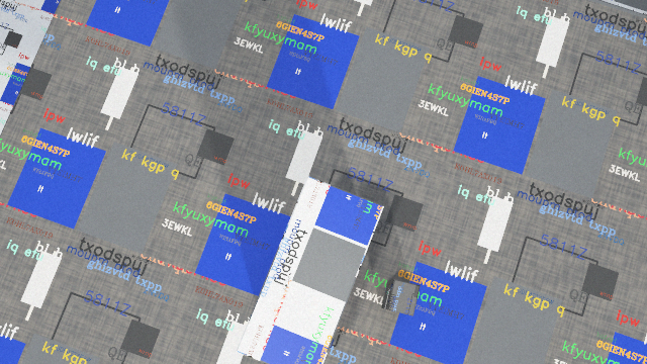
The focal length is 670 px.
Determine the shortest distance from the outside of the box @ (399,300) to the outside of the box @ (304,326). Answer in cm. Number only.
3
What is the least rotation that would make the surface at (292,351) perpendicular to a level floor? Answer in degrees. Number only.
90
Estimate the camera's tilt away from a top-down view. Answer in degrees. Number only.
10
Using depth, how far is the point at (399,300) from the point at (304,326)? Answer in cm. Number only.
14
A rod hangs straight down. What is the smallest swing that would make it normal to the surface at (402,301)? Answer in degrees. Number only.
0
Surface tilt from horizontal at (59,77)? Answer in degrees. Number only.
0
